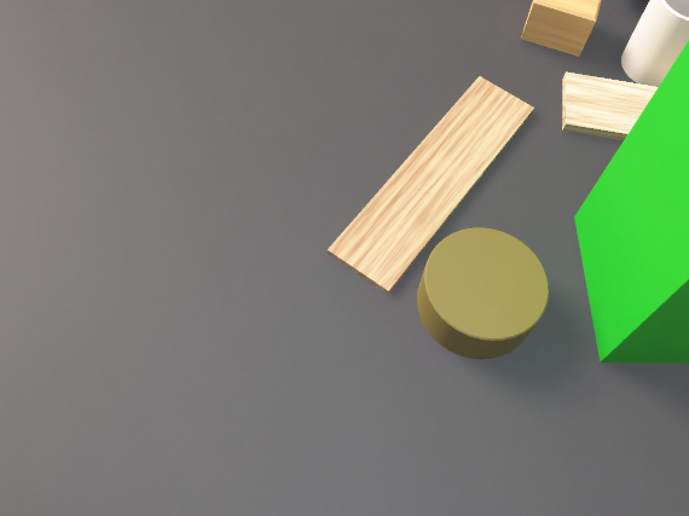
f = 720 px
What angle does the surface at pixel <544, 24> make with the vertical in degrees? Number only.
0

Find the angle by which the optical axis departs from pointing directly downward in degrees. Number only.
29

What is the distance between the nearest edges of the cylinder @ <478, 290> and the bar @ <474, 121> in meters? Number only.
0.007

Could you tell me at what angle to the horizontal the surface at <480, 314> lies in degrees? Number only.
0

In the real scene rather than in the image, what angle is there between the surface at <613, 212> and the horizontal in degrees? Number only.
90

